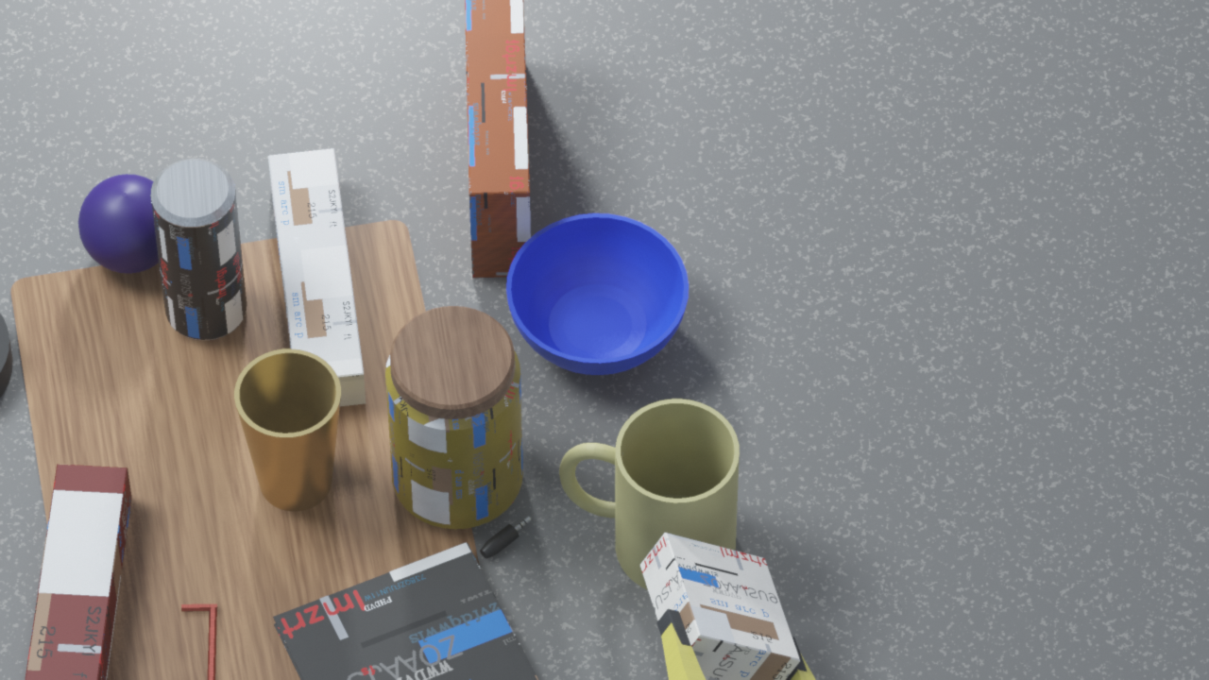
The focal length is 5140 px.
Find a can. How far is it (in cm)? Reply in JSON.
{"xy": [199, 248], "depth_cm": 323.0}
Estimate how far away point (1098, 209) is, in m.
3.380
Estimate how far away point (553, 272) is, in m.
3.332
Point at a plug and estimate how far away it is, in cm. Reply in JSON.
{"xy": [502, 538], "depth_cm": 322.4}
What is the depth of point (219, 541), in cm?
323.3
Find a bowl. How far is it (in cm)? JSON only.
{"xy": [597, 293], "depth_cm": 333.7}
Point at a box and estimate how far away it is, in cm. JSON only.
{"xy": [497, 134], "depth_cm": 329.7}
